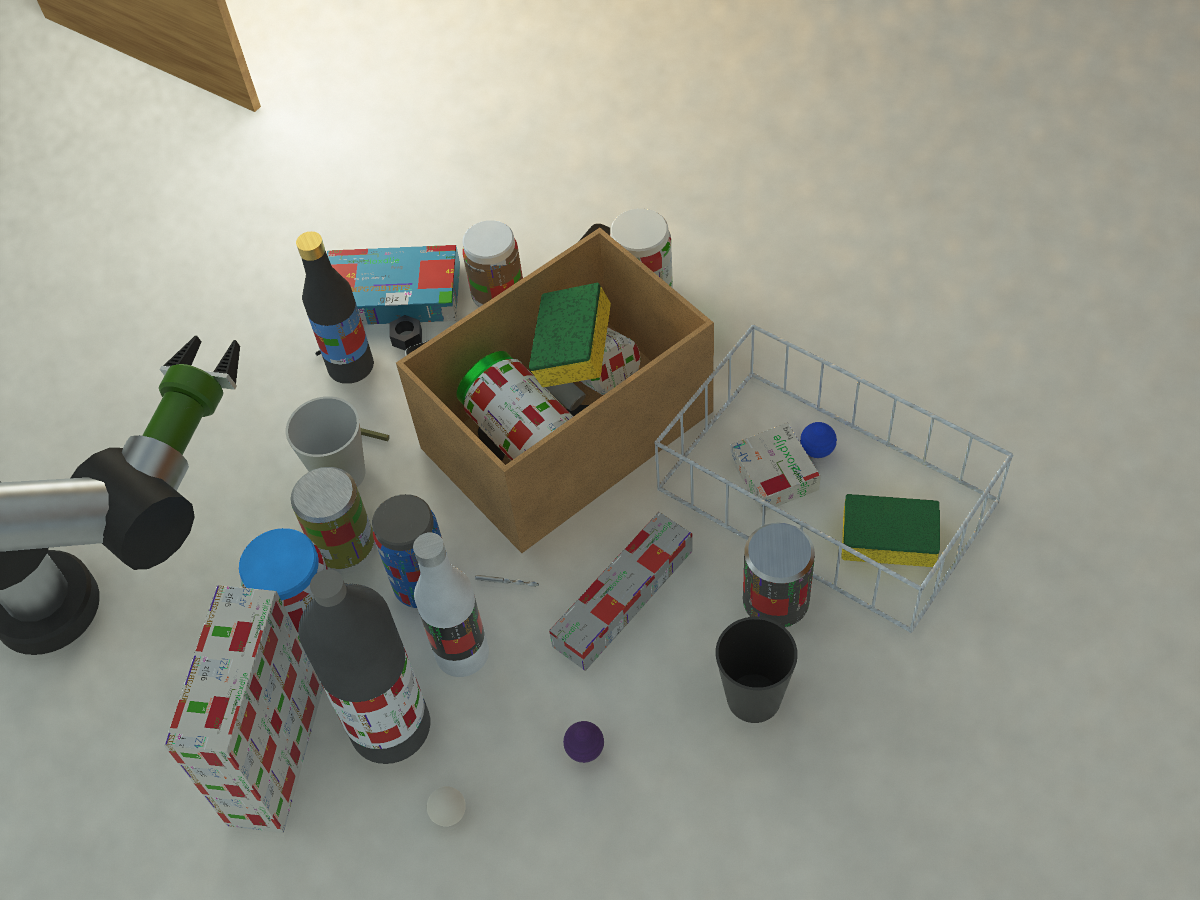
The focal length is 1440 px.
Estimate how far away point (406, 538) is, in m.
1.520
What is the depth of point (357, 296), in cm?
185.6
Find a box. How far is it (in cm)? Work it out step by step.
Pixel: (621, 591)
Edges: (564, 654), (679, 525)
Apparent size = sqrt((679 - 564)**2 + (654 - 525)**2) = 173 px
Real size ~ 19.8 cm
Distance from the camera = focal length * real size / apparent size = 1440 * 19.8 / 173 = 164.8 cm
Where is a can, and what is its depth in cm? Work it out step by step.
Pixel: (333, 516)
Edges: (312, 470), (354, 564)
Apparent size = sqrt((354 - 312)**2 + (564 - 470)**2) = 103 px
Real size ~ 12.2 cm
Distance from the camera = focal length * real size / apparent size = 1440 * 12.2 / 103 = 170.6 cm
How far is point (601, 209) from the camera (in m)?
1.967
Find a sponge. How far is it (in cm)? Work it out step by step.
Pixel: (570, 335)
Edges: (535, 330), (605, 339)
Apparent size = sqrt((605 - 535)**2 + (339 - 330)**2) = 71 px
Real size ~ 8.3 cm
Distance from the camera = focal length * real size / apparent size = 1440 * 8.3 / 71 = 168.3 cm
